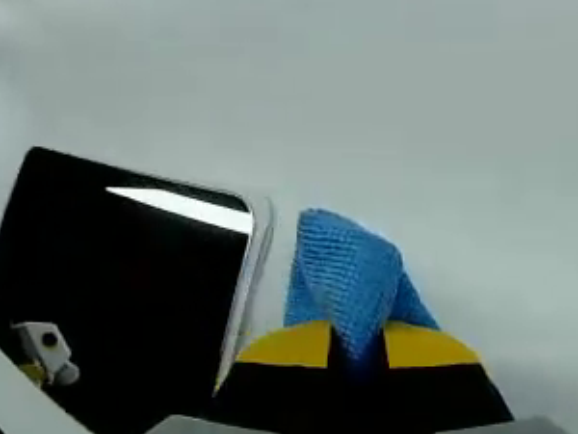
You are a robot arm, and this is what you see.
The depth of point (x=174, y=220) is 0.20 m.
The estimated depth of point (x=309, y=64) from the camera is 0.21 m.
The z-distance from the camera to point (x=446, y=238) is 0.16 m.
The scene depth at point (x=293, y=93) is 0.21 m.
Point (x=29, y=51) has a depth from the camera of 0.34 m.
